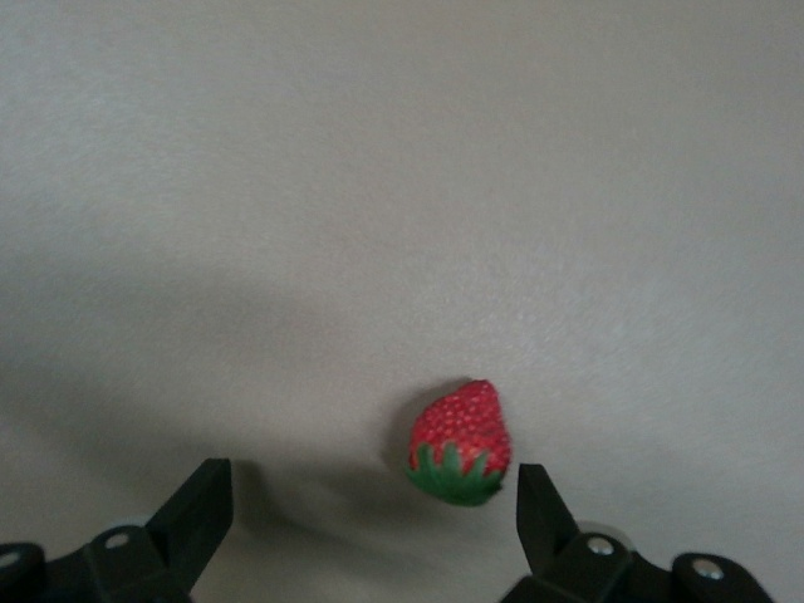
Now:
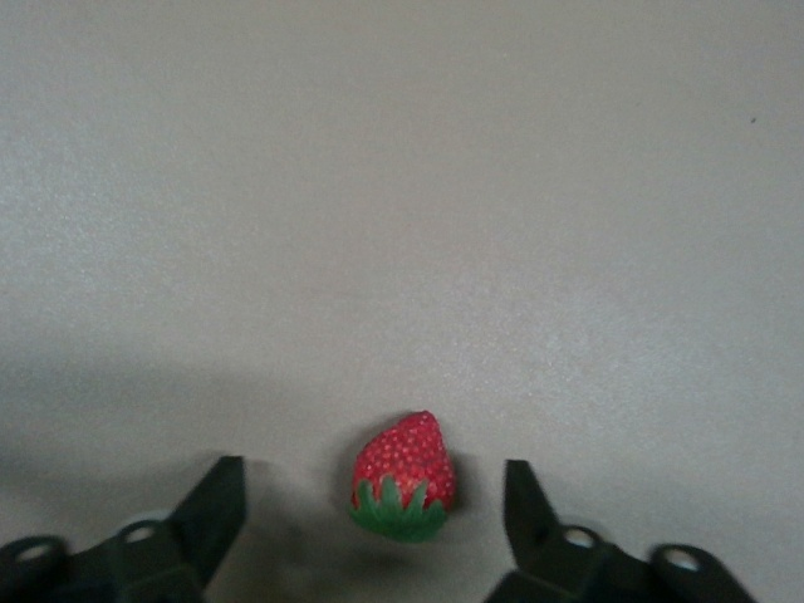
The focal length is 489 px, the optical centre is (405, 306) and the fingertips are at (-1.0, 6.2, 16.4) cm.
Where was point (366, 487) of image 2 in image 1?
[427, 451]
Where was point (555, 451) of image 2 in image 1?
[603, 436]
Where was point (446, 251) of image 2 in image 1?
[526, 223]
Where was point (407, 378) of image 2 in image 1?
[469, 345]
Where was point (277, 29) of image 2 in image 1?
out of view
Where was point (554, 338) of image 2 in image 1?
[620, 324]
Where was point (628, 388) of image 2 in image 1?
[686, 384]
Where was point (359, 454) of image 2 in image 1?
[419, 416]
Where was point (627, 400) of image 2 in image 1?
[683, 395]
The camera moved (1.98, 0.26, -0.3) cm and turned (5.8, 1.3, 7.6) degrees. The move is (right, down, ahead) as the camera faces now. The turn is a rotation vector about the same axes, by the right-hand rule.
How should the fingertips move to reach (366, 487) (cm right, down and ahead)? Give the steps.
Match in image 1: (427, 451)
Lens distortion: small
Without the rotation = (427, 451) rotated by (-5.8, -1.3, -7.6) degrees = (439, 503)
Shift in x = 439 - 366 = 73 px
Pixels from centre = 439 - 405 = 34 px
Depth = (focal length · move right - pixels from centre · move ahead) / shift = (489 · 1.98 - 34 · (-0.3)) / 73 = (968.22 - (-10.2)) / 73 = 978.42 / 73 = 13.4 cm
Right of the camera = (x - centre x) · depth / focal length = (366 - 405) · 13.4 / 489 = -1.1 cm
Down from the camera = (y - centre y) · depth / focal length = (487 - 306) · 13.4 / 489 = 5.0 cm
From the fingertips = (right, down, depth) - fingertips = (-1.1, 5.0, 13.4) - (-1.0, 6.2, 16.4) = (-0.1, -1.2, -3.0) cm
Between the fingers? maybe
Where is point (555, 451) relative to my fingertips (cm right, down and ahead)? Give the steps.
Match in image 1: (603, 436)
Lens distortion: small
Without the rotation = (603, 436) rotated by (-5.8, -1.3, -7.6) degrees = (615, 461)
Shift in x = 615 - 555 = 60 px
Pixels from centre = 615 - 405 = 210 px
Depth = (focal length · move right - pixels from centre · move ahead) / shift = (489 · 1.98 - 210 · (-0.3)) / 60 = (968.22 - (-63)) / 60 = 1031.22 / 60 = 17.2 cm
Right of the camera = (x - centre x) · depth / focal length = (555 - 405) · 17.2 / 489 = 5.3 cm
Down from the camera = (y - centre y) · depth / focal length = (451 - 306) · 17.2 / 489 = 5.1 cm
From the fingertips = (right, down, depth) - fingertips = (5.3, 5.1, 17.2) - (-1.0, 6.2, 16.4) = (6.3, -1.1, 0.8) cm
Between the fingers? no
